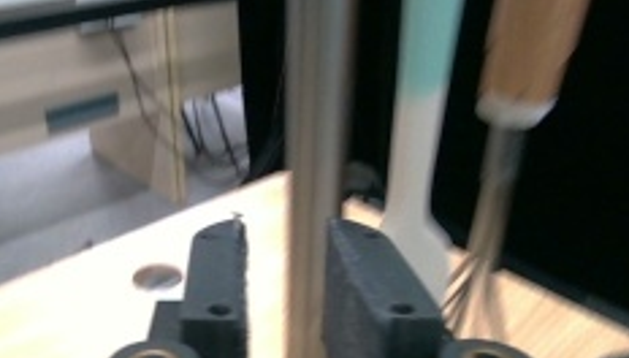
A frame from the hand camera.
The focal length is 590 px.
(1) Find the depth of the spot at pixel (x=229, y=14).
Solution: 169.5 cm
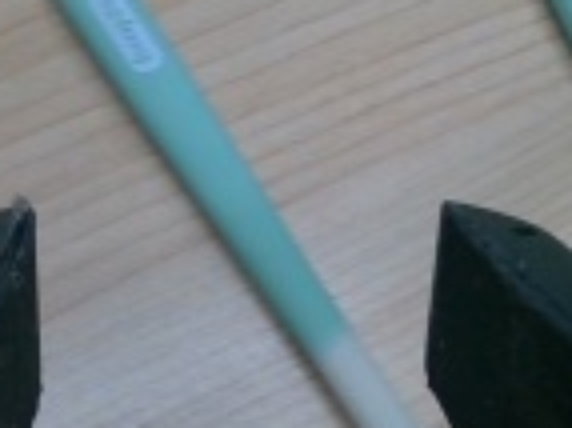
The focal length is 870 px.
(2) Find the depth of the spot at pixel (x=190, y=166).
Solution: 16.6 cm
